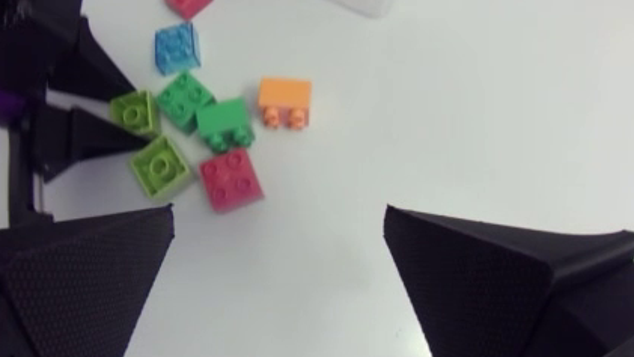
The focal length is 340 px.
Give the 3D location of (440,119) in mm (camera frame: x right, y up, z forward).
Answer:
(91, 40, 236)

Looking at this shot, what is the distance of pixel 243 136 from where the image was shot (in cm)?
20.6

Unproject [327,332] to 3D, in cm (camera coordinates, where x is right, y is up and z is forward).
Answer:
(0.9, -9.9, 20.5)

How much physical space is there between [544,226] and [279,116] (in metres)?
0.217

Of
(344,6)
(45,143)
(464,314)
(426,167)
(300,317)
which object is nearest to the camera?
(464,314)

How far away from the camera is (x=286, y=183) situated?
22.4cm

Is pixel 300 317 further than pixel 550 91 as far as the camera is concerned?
No

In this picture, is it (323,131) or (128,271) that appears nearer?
(128,271)

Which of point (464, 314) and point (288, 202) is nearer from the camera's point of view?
point (464, 314)

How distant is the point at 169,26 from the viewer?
0.246 m

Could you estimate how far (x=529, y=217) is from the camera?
22.4 cm

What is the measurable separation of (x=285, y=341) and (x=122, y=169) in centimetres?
16.5

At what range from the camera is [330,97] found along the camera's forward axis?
0.777ft

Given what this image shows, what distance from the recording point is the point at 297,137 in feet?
0.755

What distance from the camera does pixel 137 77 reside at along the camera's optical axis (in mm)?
236

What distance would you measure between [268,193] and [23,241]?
7.10 inches

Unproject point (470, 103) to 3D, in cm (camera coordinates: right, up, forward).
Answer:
(11.9, 5.4, 24.0)

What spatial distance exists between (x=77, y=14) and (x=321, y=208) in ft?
0.583

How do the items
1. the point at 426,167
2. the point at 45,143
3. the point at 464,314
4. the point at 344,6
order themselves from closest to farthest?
the point at 464,314, the point at 45,143, the point at 426,167, the point at 344,6

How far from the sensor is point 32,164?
0.129m

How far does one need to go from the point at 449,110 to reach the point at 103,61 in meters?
0.245

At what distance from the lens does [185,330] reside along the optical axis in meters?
0.202

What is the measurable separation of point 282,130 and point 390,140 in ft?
0.246
